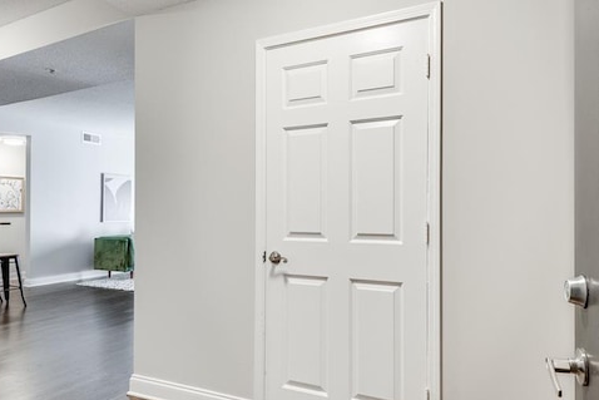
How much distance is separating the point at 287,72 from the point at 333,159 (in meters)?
0.55

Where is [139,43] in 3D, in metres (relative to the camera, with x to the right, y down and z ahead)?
(-1.02, -1.01, 2.85)

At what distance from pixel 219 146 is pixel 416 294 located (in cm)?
137

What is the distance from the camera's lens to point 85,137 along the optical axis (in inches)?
298

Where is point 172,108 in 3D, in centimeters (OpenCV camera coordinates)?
(-78, -56, 270)

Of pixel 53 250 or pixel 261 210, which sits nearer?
pixel 261 210

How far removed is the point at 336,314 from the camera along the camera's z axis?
6.91 ft

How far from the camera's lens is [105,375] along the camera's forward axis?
3146 millimetres

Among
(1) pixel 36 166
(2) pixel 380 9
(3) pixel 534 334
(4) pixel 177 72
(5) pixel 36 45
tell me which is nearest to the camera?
(3) pixel 534 334

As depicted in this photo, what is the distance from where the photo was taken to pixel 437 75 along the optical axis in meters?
1.88

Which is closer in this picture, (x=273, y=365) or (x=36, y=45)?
(x=273, y=365)

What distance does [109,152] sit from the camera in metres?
8.01

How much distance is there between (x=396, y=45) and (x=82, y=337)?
3.82m

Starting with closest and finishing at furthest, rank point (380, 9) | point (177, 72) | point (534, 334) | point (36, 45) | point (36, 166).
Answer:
point (534, 334), point (380, 9), point (177, 72), point (36, 45), point (36, 166)

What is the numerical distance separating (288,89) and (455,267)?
123 cm

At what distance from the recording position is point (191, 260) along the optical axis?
8.55 ft

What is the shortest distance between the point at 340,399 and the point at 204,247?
1.13m

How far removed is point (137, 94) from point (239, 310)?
153 centimetres

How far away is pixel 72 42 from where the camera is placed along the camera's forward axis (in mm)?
3376

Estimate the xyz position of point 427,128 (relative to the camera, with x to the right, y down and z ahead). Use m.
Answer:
(0.58, -0.32, 1.90)

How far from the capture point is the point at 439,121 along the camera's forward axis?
1.88 meters

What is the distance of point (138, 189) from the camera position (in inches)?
111

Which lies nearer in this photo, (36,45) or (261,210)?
(261,210)
